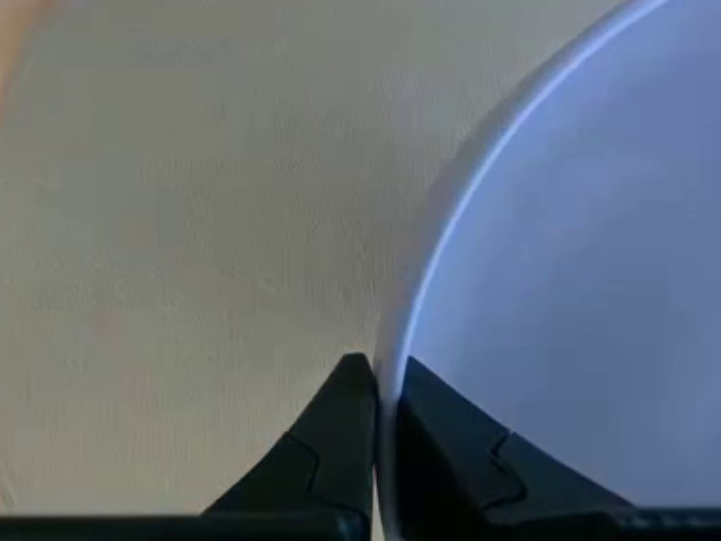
Q1. Please report the distance between the lens and the spot at pixel 137,27.
A1. The camera is 0.179 meters from the spot at pixel 137,27.

Q2. I want to know how far the spot at pixel 231,350 is from the camera.
A2. Estimated at 0.194 meters.

Q3. Between the spot at pixel 129,328 and the spot at pixel 369,407, which is nearer the lens?
A3. That's the spot at pixel 369,407.

